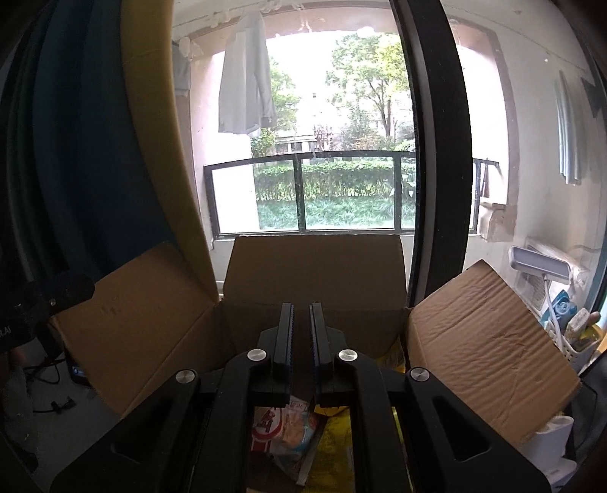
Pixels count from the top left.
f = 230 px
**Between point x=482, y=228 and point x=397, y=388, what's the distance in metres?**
Estimated: 2.13 m.

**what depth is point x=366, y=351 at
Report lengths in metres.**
Approximately 0.30 m.

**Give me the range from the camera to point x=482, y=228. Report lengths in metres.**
Depth: 1.54 m.

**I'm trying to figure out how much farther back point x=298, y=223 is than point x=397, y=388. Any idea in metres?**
About 1.76 m.

